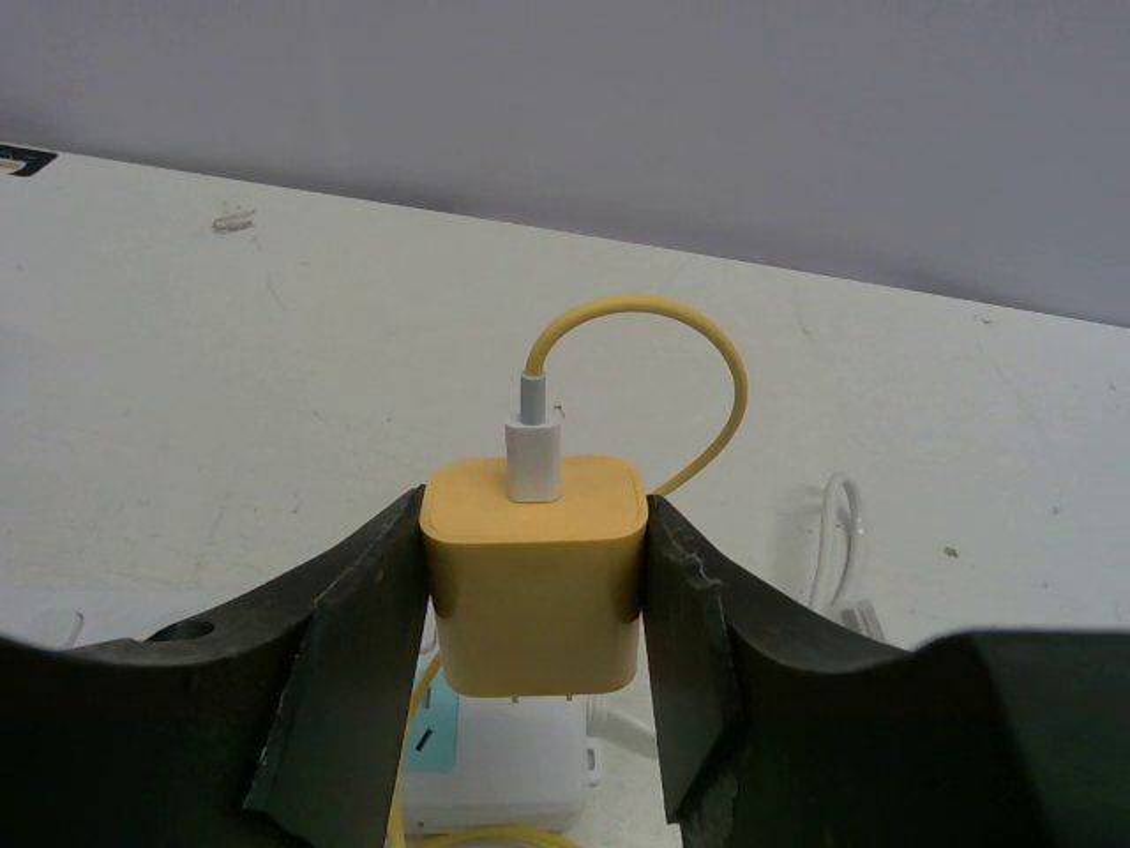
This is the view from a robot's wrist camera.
Q: If both were the same real size, which would look bigger in the photo: the white power strip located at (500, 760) or the square yellow plastic plug? Return JSON.
A: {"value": "the square yellow plastic plug"}
Q: Does reaching the white power strip with the camera take a longer move than reaching the square yellow plastic plug? Return JSON.
A: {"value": "yes"}
